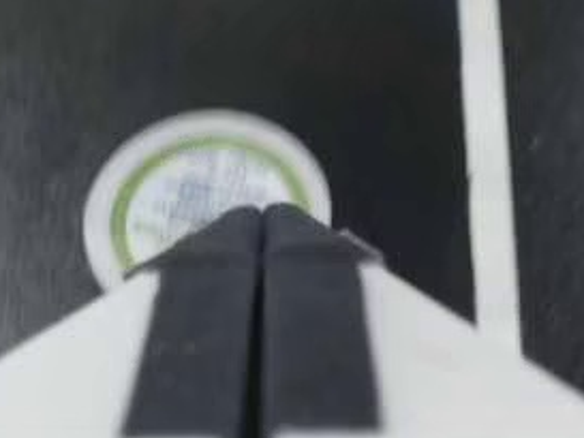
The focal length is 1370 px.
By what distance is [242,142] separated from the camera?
11.55 inches

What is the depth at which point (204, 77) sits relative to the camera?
0.333m

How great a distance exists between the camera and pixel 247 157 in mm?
291

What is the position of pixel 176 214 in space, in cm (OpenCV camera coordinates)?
(-2.4, -0.1, 28.5)

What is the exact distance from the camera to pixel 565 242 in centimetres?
30.5

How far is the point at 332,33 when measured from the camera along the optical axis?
0.337m

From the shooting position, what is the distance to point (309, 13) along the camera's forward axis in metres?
0.340

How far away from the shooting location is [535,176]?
0.314 m

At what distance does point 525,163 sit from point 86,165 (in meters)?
0.102

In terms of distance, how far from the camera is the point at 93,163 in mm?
323

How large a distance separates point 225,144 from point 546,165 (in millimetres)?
76

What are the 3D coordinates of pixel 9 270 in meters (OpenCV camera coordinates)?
(-0.065, 0.012, 0.310)

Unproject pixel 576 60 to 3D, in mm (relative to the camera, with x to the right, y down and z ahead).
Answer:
(68, -38, 329)

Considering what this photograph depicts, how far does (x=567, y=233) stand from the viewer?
1.004 ft
